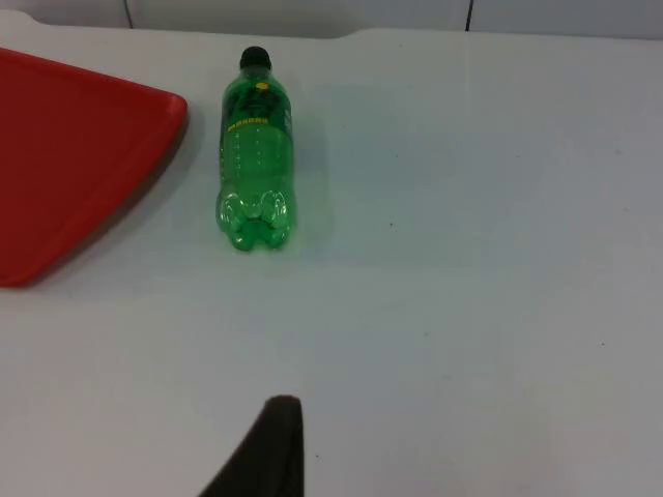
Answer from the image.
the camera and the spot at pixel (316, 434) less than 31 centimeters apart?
No

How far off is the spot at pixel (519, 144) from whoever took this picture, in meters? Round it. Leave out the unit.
0.60

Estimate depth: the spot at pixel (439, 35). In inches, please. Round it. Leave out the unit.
29

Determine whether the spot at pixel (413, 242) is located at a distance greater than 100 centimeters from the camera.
No

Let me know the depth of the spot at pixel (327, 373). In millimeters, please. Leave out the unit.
439

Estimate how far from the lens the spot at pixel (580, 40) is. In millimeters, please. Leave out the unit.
716

